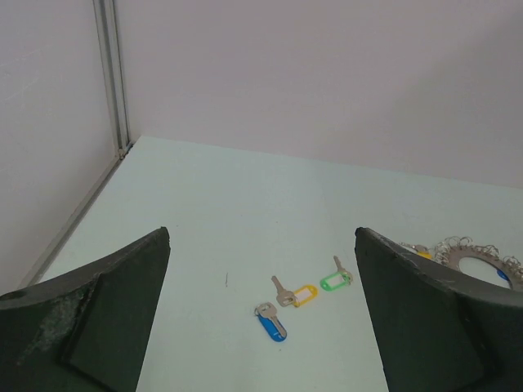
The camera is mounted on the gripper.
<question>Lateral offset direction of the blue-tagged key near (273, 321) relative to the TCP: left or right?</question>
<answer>right</answer>
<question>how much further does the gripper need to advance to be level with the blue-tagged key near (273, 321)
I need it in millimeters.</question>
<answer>60</answer>
